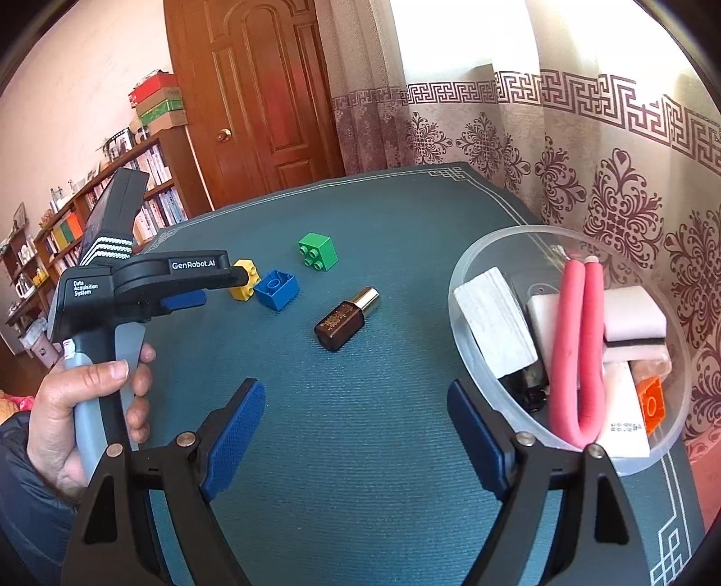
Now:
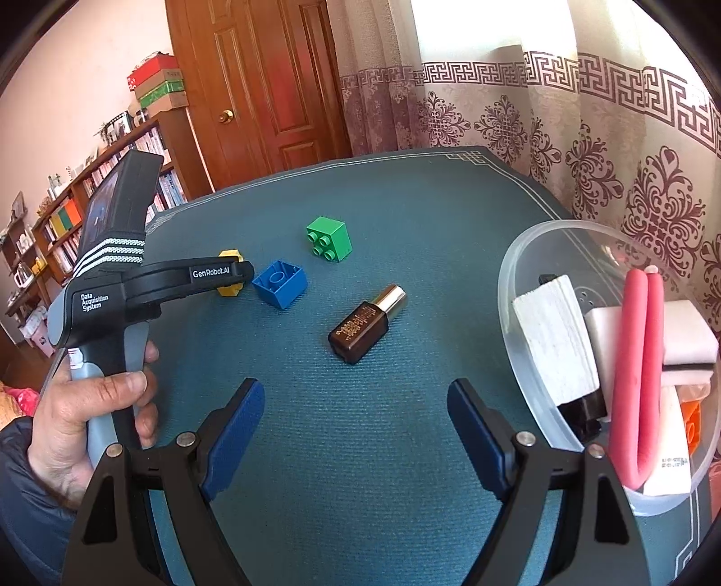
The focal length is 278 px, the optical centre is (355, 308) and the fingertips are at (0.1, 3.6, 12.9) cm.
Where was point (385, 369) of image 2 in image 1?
[361, 354]
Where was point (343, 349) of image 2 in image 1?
[326, 337]
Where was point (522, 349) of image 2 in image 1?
[465, 330]
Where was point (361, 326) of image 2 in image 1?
[341, 319]
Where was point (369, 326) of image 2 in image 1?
[347, 319]
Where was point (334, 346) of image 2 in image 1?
[319, 337]
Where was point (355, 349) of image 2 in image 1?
[336, 338]
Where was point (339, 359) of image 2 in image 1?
[323, 347]
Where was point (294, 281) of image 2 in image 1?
[287, 287]
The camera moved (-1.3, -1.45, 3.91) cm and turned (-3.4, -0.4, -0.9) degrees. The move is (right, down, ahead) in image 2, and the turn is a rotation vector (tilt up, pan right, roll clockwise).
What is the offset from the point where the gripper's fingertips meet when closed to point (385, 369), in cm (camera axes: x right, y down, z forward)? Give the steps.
In image 1: (361, 354)
Lens distortion: small
Without the rotation = (361, 354) rotated by (3.4, 0.4, 0.9) degrees = (362, 337)
Shift in y = 337 - 369 = -32 px
Pixels from centre = 337 - 308 = 29 px
Depth = (focal length * move down - pixels from centre * move ahead) / shift = (278 * (-1.45) - 29 * 3.91) / (-32) = (-403.1 - 113.39) / (-32) = -516.49 / (-32) = 16.1 cm
Right of the camera = (x - centre x) * depth / focal length = (385 - 355) * 16.1 / 278 = 1.7 cm
Down from the camera = (y - centre y) * depth / focal length = (369 - 308) * 16.1 / 278 = 3.5 cm
From the fingertips = (right, down, depth) - fingertips = (1.7, 3.5, 16.1) - (0.1, 3.6, 12.9) = (1.6, -0.1, 3.2) cm
Between the fingers? no
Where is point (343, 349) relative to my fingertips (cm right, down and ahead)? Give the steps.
In image 1: (326, 337)
Lens distortion: small
Without the rotation = (326, 337) rotated by (3.4, 0.4, 0.9) degrees = (328, 320)
Shift in y = 320 - 349 = -29 px
Pixels from centre = 320 - 308 = 12 px
Depth = (focal length * move down - pixels from centre * move ahead) / shift = (278 * (-1.45) - 12 * 3.91) / (-29) = (-403.1 - 46.92) / (-29) = -450.02 / (-29) = 15.5 cm
Right of the camera = (x - centre x) * depth / focal length = (343 - 355) * 15.5 / 278 = -0.7 cm
Down from the camera = (y - centre y) * depth / focal length = (349 - 308) * 15.5 / 278 = 2.3 cm
From the fingertips = (right, down, depth) - fingertips = (-0.7, 2.3, 15.5) - (0.1, 3.6, 12.9) = (-0.8, -1.3, 2.6) cm
Between the fingers? no
